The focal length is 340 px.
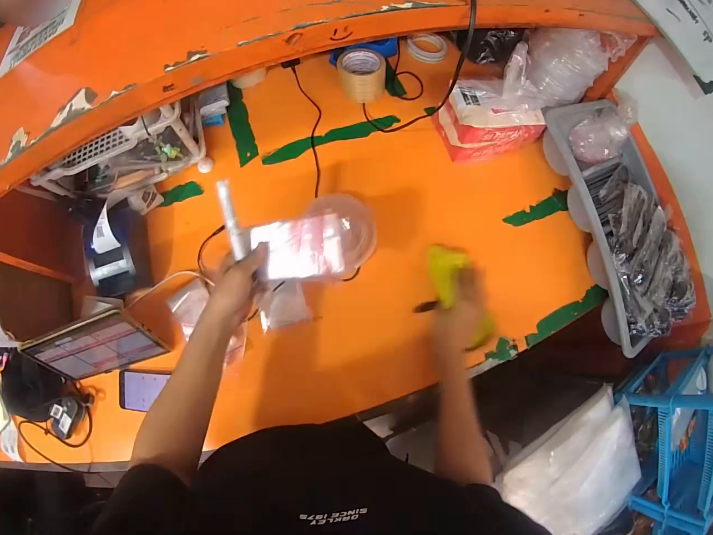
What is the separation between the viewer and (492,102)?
1.740 feet

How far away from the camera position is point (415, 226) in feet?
1.98

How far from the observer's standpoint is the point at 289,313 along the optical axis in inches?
21.72

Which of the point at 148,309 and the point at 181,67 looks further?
the point at 148,309

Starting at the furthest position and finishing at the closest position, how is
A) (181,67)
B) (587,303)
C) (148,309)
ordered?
(587,303)
(148,309)
(181,67)

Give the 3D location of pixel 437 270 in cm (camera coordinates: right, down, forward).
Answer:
(13.8, 0.5, 56.7)

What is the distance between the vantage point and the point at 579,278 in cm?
59.8

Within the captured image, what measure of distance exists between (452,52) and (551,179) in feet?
1.29

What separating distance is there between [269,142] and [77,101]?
0.46 meters

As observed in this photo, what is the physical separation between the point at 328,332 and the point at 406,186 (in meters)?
0.30

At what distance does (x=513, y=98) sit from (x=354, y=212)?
35.1 cm

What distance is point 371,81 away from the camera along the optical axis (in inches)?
25.23

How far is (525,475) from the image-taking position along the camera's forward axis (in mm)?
462

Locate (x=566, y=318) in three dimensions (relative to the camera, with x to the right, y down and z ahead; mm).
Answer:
(416, 101, 573)

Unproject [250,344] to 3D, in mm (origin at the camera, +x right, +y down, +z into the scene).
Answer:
(-174, 131, 543)

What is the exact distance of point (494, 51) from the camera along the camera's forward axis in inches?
25.57

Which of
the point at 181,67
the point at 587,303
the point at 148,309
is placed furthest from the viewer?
the point at 587,303

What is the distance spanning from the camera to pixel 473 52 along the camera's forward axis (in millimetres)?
686

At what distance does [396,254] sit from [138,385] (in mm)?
527

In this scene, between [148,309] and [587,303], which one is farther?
[587,303]

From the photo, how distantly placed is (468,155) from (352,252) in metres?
0.30

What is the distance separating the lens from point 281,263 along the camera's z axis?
432 millimetres
